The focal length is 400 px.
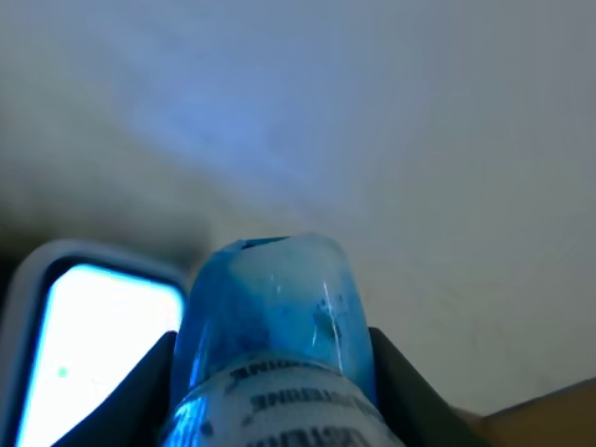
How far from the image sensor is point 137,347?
159 mm

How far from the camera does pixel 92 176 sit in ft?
0.580

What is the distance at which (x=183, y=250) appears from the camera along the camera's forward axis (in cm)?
22.2

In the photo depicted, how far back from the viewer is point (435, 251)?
27.7cm

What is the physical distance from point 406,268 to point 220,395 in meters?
0.235

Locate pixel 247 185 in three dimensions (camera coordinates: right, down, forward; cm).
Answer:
(-2.5, -1.9, 20.1)

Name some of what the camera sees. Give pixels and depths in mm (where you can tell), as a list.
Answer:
- lit scanner (76, 342): 141 mm
- white wall (432, 148)

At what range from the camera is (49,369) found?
130 mm

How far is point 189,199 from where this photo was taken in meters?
0.198

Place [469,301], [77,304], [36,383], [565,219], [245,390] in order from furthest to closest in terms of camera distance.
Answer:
[469,301] → [565,219] → [77,304] → [36,383] → [245,390]

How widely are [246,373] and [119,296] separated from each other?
11.6 centimetres

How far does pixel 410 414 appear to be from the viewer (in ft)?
0.202

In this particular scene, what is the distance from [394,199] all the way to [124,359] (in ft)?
0.524

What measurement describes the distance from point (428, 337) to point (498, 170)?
199 mm

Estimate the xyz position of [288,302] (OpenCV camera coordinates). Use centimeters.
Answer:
(-0.2, 1.6, 8.3)

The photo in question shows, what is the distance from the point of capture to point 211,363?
0.256 ft

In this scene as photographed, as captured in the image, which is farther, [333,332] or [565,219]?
[565,219]

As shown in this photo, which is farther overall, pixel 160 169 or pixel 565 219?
pixel 565 219
